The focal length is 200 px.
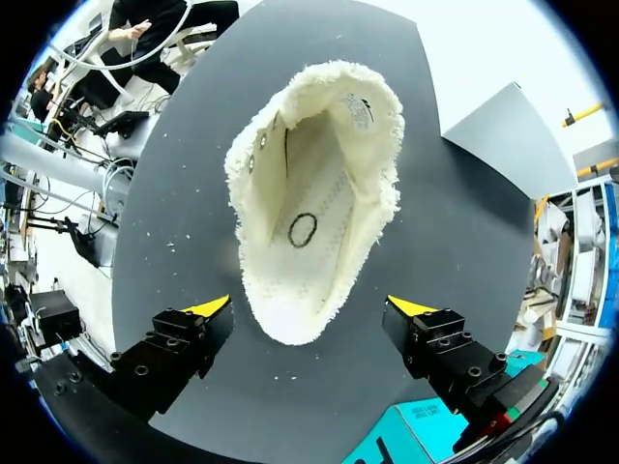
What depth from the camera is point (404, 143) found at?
0.679 ft

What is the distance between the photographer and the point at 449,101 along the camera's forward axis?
0.189 m

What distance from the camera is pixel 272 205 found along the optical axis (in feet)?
0.540

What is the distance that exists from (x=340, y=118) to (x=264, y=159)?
61mm

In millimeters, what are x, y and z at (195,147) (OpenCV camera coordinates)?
(-129, -93, 190)

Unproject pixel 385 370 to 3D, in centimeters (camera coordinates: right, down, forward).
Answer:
(8.8, 16.6, 18.7)

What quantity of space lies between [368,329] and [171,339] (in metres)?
0.184

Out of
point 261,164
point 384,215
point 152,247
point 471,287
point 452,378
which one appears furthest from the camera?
point 471,287

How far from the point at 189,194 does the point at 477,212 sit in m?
0.356

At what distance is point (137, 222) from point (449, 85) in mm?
446

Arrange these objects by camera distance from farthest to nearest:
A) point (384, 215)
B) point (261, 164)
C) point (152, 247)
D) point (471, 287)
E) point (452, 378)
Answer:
point (471, 287), point (152, 247), point (261, 164), point (384, 215), point (452, 378)

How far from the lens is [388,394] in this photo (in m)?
0.185

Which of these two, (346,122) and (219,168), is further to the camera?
(219,168)

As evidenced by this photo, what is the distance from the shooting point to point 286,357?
0.182 m

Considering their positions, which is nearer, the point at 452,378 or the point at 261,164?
the point at 452,378

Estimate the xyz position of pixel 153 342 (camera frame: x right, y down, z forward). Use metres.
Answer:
(-0.063, 0.045, 0.054)

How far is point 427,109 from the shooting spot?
0.215 meters

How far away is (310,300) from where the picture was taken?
16.9 centimetres

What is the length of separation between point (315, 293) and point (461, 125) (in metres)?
0.258

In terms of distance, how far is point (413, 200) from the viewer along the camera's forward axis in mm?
203

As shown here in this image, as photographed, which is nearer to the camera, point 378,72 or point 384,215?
point 384,215

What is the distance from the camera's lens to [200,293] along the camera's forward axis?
0.180m

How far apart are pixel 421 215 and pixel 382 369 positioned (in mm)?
184
